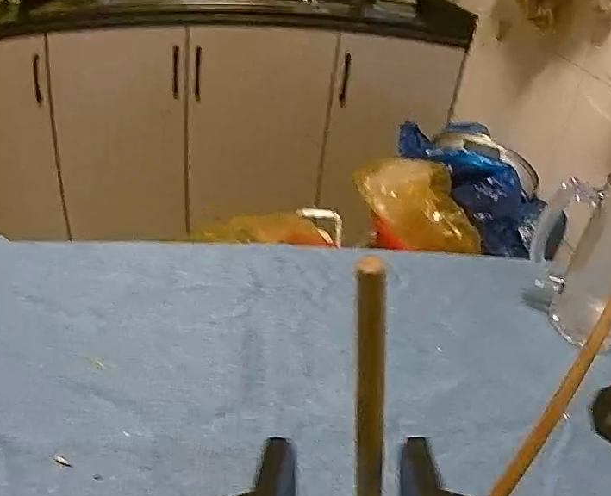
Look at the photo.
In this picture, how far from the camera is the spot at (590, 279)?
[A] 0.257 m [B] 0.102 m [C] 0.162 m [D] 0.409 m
D
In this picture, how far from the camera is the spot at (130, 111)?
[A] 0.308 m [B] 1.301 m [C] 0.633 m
B
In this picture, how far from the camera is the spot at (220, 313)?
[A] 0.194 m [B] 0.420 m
B
